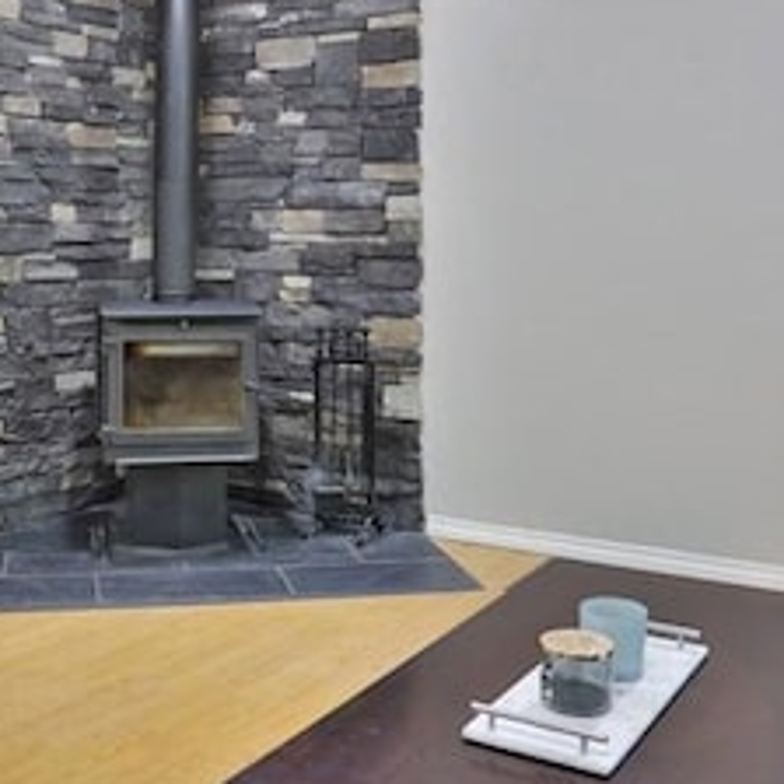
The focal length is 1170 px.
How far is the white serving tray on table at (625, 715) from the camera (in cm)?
161.6
